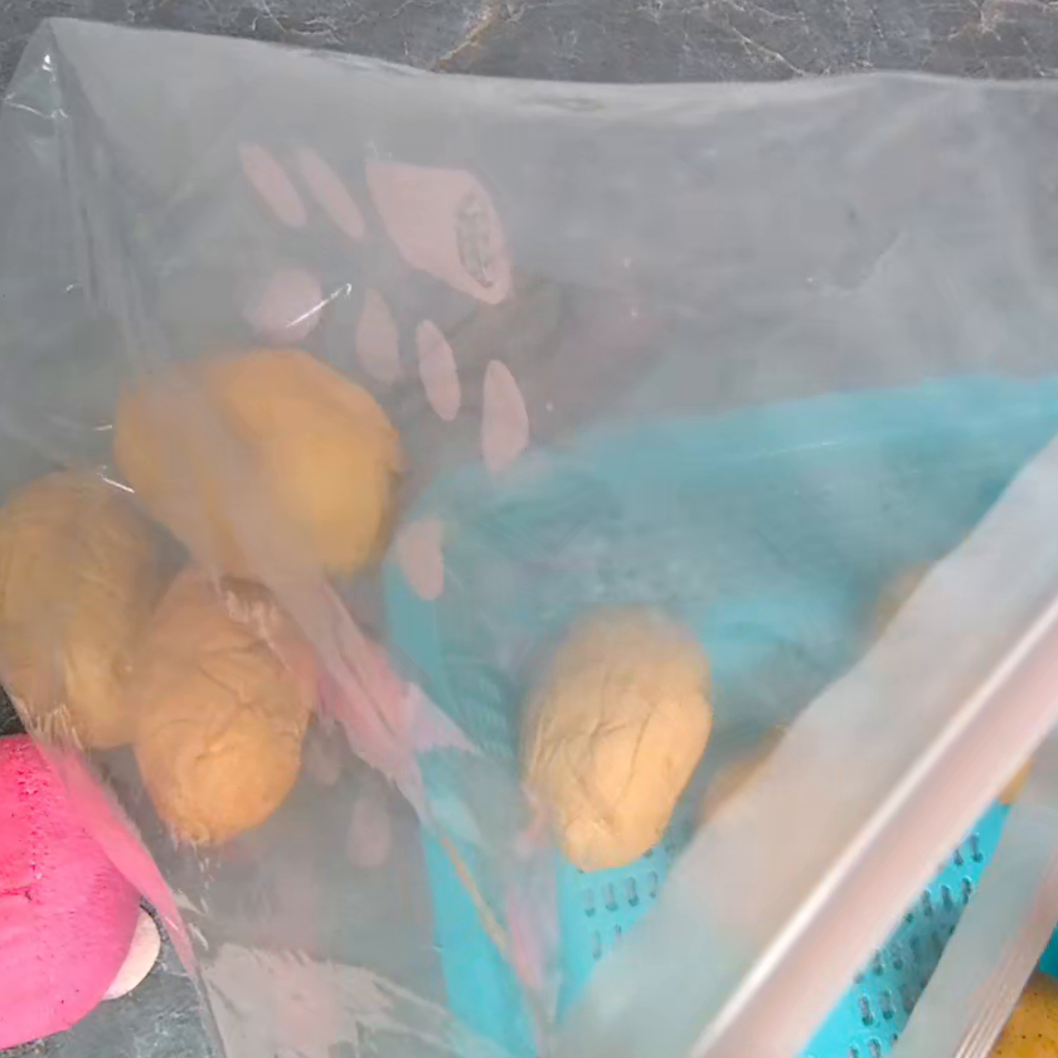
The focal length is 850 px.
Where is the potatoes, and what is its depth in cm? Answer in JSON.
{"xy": [226, 703], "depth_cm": 25.8}
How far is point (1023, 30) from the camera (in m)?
0.446
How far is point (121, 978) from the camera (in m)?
0.281
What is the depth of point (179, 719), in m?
0.254
